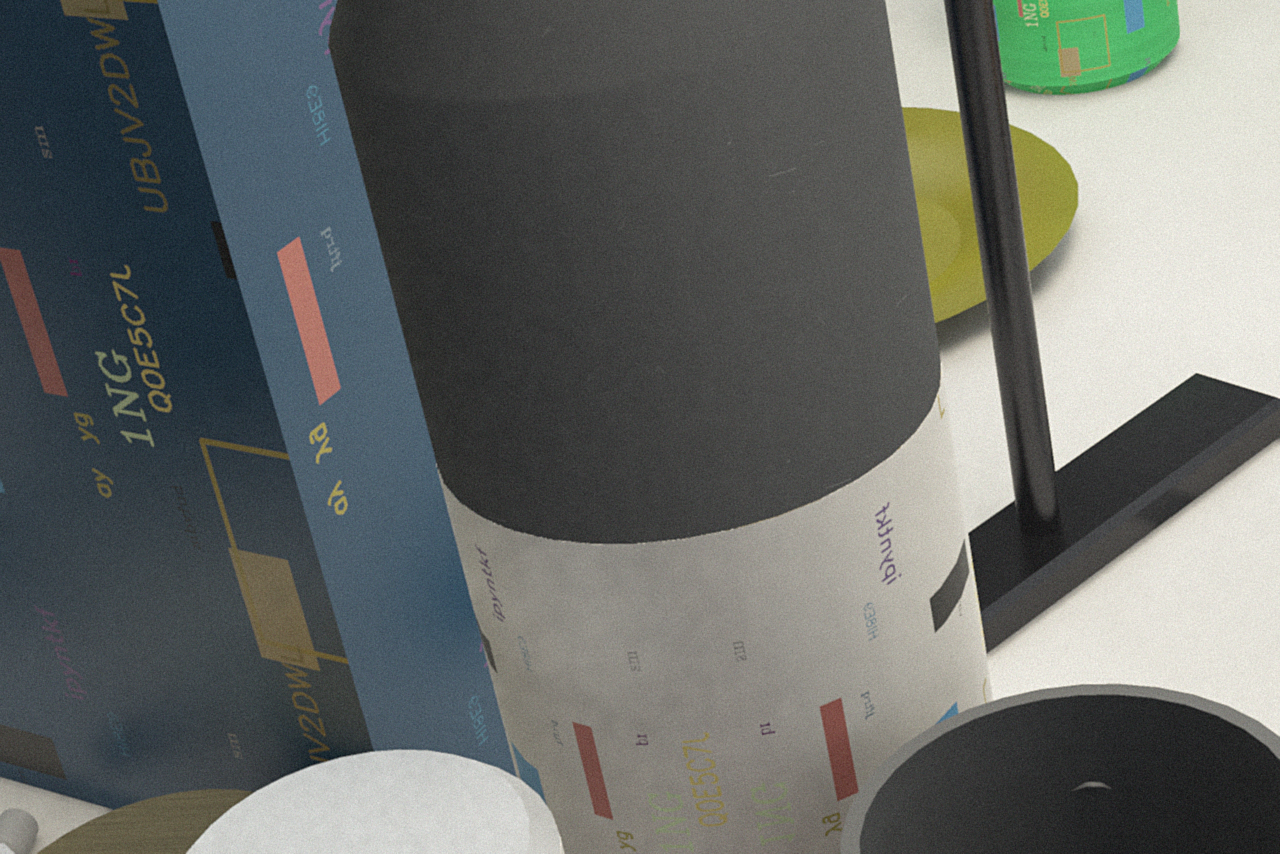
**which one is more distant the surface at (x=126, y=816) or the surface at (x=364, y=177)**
The surface at (x=126, y=816).

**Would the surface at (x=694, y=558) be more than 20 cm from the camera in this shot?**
Yes.

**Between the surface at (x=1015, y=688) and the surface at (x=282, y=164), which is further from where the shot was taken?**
The surface at (x=1015, y=688).

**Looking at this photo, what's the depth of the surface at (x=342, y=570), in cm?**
Approx. 59.1 cm.

